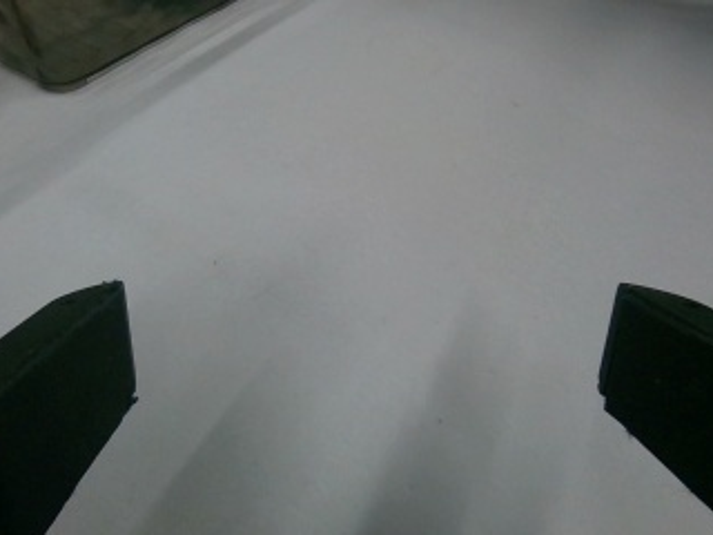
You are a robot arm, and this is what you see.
please estimate depth for the point at [10, 297] -> 13.2 centimetres
please estimate depth for the point at [466, 420] -> 13.6 centimetres
please estimate depth for the point at [168, 326] -> 13.6 centimetres
please estimate depth for the point at [520, 422] -> 13.8 centimetres
please estimate depth for the point at [143, 128] -> 18.2 centimetres
please estimate depth for the point at [464, 395] -> 14.0 centimetres
